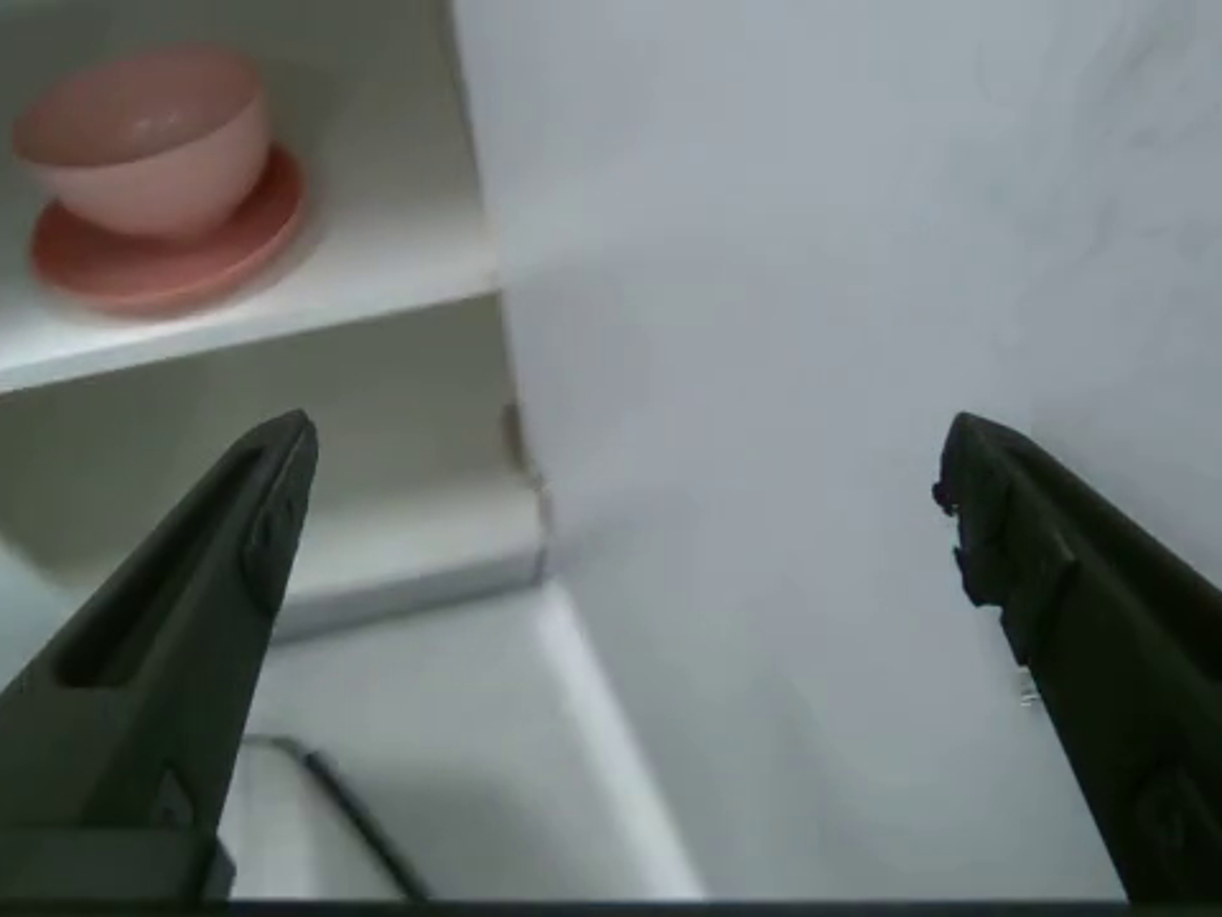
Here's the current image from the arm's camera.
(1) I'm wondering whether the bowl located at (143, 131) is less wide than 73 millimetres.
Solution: no
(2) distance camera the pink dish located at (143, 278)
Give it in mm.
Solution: 454 millimetres
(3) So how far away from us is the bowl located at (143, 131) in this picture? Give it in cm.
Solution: 51.1 centimetres
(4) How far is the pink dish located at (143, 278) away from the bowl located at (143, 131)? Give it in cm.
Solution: 12.4 centimetres
